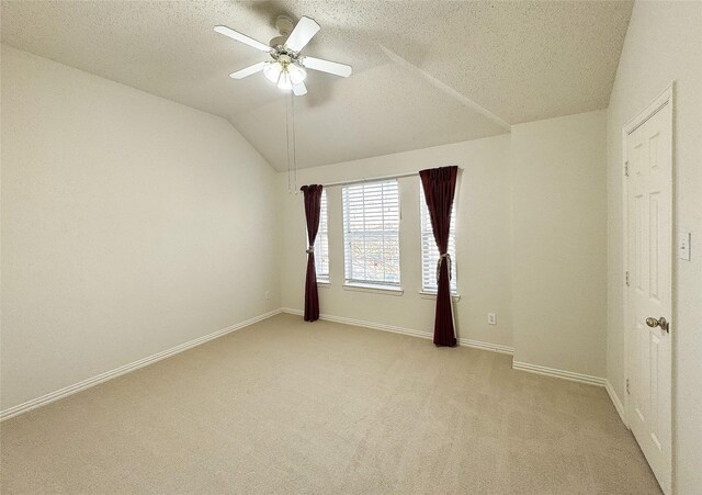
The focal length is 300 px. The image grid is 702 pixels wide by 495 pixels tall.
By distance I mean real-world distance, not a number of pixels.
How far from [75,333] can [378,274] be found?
3.27m

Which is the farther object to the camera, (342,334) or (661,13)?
(342,334)

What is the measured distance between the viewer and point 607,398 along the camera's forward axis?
7.70 feet

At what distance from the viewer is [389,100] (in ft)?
10.3

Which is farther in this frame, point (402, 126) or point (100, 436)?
point (402, 126)

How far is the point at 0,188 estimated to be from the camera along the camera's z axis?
2277 mm

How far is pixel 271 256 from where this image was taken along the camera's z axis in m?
4.81

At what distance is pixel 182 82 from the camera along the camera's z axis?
301 centimetres

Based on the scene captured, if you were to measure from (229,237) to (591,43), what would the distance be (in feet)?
13.6

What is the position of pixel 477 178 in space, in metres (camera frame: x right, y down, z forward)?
(1.43, -0.78, 3.35)

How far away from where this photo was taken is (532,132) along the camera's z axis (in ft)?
8.95

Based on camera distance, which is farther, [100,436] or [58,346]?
[58,346]

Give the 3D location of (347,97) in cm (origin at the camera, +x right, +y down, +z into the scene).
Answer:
(-4, -163, 321)

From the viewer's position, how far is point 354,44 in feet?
7.82

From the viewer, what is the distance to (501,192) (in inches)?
127

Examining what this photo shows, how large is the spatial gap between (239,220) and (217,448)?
300 cm

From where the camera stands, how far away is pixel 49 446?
1972mm

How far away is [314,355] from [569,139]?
323 cm

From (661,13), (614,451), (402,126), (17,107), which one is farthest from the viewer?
(402,126)

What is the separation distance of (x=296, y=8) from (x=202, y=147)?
2.32 m

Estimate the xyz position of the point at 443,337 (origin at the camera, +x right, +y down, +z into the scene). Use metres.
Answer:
(1.08, 1.05, 3.46)

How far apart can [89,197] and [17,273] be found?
82 centimetres

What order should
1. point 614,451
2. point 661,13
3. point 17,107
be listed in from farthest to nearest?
point 17,107, point 614,451, point 661,13
